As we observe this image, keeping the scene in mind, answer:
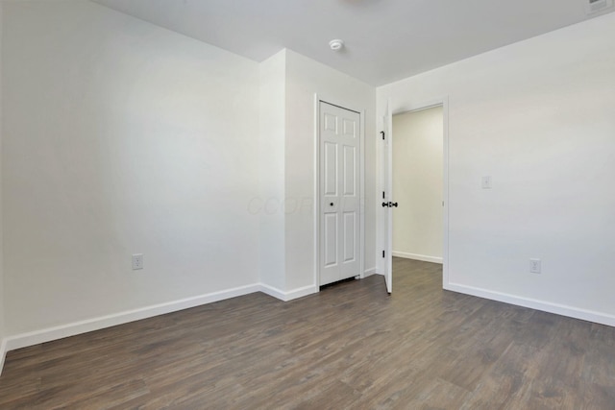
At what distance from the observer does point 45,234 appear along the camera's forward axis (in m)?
2.05

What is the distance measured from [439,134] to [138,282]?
4481 millimetres

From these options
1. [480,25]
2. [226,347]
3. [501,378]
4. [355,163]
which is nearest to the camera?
[501,378]

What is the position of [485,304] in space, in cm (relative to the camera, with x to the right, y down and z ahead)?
(167, 94, 279)

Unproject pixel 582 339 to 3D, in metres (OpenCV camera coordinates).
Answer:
(1.95, 0.95, 2.11)

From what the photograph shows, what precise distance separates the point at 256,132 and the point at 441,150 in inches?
120

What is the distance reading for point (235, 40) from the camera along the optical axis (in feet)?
8.98

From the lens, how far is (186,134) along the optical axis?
2684 millimetres

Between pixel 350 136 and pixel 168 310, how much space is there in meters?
2.62

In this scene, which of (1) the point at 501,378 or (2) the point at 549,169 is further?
(2) the point at 549,169

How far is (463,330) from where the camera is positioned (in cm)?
224

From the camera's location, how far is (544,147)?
2.63 m

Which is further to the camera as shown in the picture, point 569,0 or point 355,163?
point 355,163

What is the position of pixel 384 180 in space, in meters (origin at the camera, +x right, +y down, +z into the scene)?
(0.99, -0.32, 3.80)

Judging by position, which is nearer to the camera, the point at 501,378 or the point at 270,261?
the point at 501,378

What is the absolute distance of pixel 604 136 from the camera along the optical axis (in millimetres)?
2365

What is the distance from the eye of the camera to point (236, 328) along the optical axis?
2.27m

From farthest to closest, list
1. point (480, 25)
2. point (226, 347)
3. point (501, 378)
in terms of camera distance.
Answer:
point (480, 25) → point (226, 347) → point (501, 378)

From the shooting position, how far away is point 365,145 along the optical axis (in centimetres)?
375

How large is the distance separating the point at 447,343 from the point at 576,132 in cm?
206

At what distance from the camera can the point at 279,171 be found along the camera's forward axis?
2971 mm

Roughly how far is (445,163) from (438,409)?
8.17ft

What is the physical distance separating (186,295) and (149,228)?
2.30 ft
